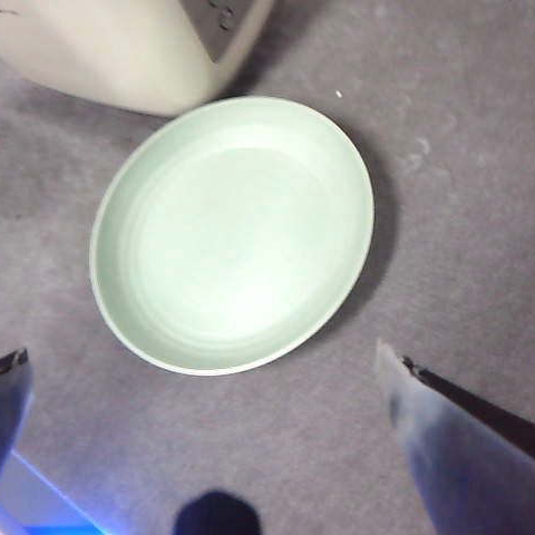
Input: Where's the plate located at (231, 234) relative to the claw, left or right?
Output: Right
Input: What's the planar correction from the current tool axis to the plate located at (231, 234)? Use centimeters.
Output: 1.6 cm right, then 3.4 cm down
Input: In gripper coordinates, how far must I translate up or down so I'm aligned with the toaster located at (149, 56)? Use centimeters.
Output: 8.1 cm up
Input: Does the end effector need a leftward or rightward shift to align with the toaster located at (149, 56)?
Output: Left
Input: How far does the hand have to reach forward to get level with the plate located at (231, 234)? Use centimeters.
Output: Approximately 22.1 cm
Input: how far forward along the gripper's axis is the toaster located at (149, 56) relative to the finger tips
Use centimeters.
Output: Approximately 24.3 cm
